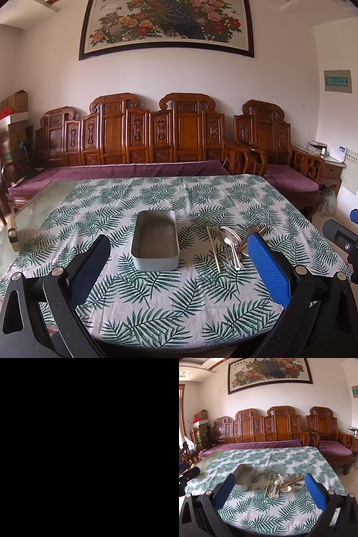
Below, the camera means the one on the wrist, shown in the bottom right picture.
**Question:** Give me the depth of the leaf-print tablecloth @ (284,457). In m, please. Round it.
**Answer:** Approximately 0.73 metres.

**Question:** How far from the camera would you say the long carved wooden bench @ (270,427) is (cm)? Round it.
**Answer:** It's about 154 centimetres away.

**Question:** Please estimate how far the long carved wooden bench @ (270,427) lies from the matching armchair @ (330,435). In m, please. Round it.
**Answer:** Around 1.16 metres.

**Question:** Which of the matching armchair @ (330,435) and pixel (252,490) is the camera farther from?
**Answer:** The matching armchair @ (330,435) is further.

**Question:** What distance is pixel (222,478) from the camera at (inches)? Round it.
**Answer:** It's about 20 inches away.

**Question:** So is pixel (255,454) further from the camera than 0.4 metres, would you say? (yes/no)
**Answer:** Yes.

